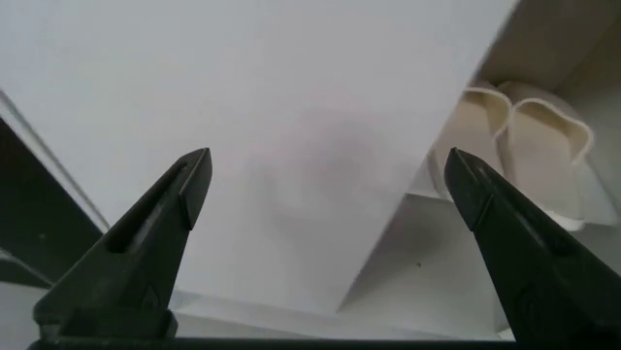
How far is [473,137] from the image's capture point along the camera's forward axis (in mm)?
334

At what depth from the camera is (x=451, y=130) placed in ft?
1.107

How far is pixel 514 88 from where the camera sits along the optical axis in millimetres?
362

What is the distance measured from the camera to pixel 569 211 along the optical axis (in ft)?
0.923

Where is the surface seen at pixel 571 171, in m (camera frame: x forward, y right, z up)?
(0.312, 0.260, 0.003)

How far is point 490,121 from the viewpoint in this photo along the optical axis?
337mm

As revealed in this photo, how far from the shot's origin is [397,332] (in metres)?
0.419

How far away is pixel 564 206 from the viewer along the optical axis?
0.283 m

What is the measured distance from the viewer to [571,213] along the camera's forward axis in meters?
0.282

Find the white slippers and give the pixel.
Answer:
[529,131]
